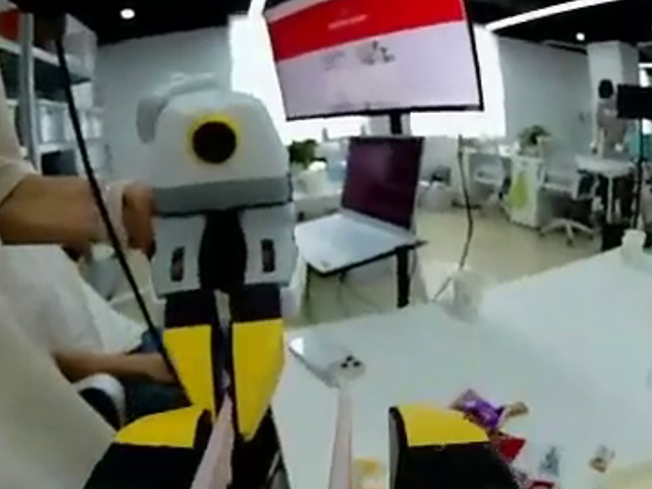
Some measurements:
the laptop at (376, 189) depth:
1.01 m
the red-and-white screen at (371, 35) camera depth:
0.78 m
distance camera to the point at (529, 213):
3.66 m
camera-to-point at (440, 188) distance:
4.77 m
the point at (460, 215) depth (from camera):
4.44 m
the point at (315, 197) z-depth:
2.16 m
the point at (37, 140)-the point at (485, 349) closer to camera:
the point at (485, 349)
